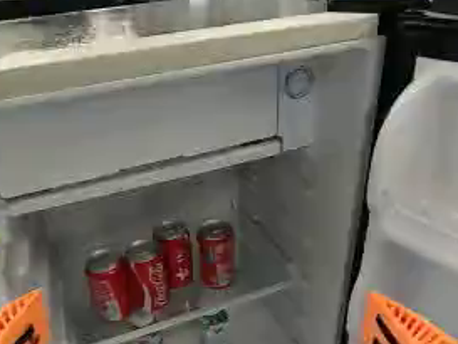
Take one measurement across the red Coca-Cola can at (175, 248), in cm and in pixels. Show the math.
Physical size ≈ 11.0 cm
Opposite edges: (166, 220), (187, 284)
Apparent size = √((187 - 166)² + (284 - 220)²) = 67 px
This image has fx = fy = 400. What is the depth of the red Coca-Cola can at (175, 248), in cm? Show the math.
Depth = focal length × physical size / apparent size = 400 × 11.0 / 67 = 65.7 cm
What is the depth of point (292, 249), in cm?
67.4
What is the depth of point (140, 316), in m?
0.656
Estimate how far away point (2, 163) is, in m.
0.402
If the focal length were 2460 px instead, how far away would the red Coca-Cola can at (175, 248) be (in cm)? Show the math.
Depth = focal length × physical size / apparent size = 2460 × 11.0 / 67 = 403.9 cm
